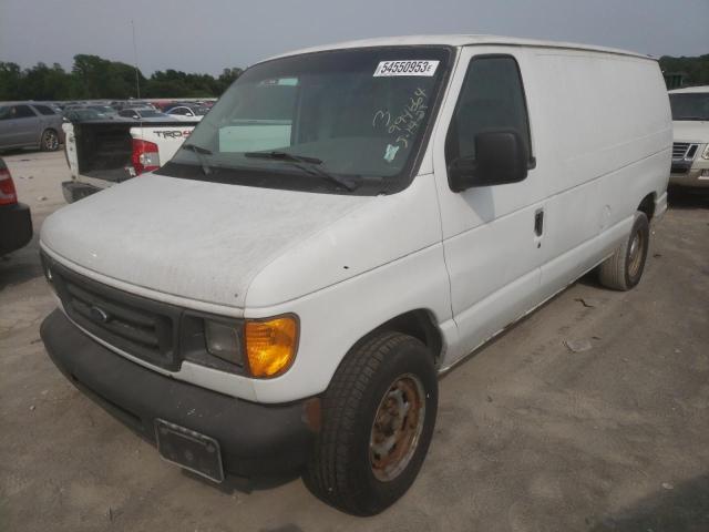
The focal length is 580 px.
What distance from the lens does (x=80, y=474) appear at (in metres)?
2.98

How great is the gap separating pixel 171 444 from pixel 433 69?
2.10 m

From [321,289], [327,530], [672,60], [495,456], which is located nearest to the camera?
[321,289]

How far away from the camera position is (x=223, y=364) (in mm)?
2170

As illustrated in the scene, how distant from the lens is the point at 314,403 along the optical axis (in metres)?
2.21

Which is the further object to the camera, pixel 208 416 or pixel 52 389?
pixel 52 389

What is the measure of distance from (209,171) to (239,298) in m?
1.29

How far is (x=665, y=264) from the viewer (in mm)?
6418

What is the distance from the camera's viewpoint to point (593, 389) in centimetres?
376

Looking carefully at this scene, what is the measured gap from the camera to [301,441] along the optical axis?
7.13 feet

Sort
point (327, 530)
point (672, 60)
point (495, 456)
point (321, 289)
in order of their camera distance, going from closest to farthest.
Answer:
1. point (321, 289)
2. point (327, 530)
3. point (495, 456)
4. point (672, 60)

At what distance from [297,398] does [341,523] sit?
32.9 inches

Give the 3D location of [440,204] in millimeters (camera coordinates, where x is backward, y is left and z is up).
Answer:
(-2691, -402, 288)

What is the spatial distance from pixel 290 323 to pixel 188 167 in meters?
1.58

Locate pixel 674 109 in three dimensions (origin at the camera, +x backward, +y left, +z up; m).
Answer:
(-10.76, -5.98, 2.93)

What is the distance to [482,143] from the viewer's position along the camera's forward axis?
8.53 feet

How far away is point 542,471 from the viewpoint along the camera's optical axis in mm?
2949

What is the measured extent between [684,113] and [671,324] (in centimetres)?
750

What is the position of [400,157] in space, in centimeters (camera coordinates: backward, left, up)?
(-267, -21, 50)

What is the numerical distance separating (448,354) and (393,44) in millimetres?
1664

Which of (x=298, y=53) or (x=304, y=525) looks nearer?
(x=304, y=525)

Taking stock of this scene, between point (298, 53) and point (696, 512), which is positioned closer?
point (696, 512)

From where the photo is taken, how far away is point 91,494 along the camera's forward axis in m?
2.83
